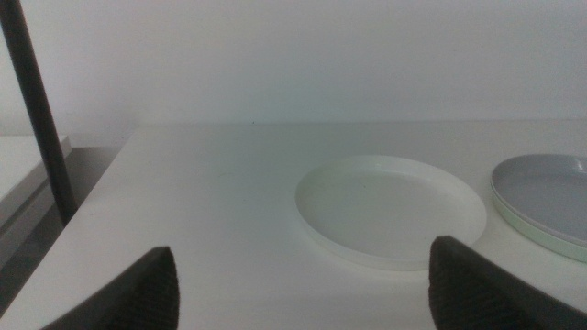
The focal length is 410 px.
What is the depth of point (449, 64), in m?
0.60
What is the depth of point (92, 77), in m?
0.60
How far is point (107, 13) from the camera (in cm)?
55.7
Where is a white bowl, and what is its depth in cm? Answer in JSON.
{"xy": [390, 208], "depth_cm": 42.2}
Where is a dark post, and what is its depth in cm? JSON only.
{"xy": [38, 109], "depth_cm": 39.1}
